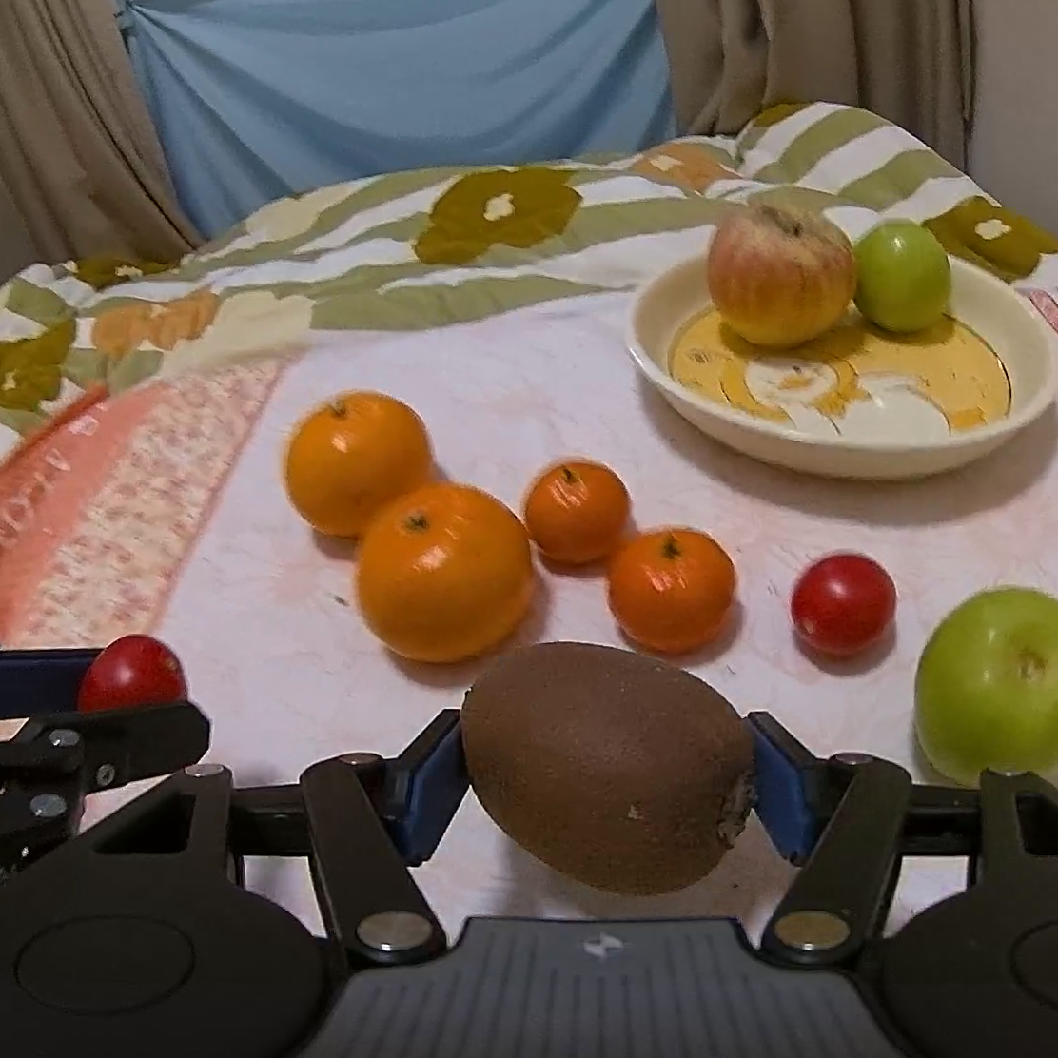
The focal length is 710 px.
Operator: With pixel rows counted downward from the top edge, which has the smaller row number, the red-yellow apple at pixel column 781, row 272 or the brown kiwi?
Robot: The red-yellow apple.
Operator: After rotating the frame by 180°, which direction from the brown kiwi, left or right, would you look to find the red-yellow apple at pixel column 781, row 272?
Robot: Left.
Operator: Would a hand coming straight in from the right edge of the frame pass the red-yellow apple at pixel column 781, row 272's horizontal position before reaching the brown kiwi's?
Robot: Yes.
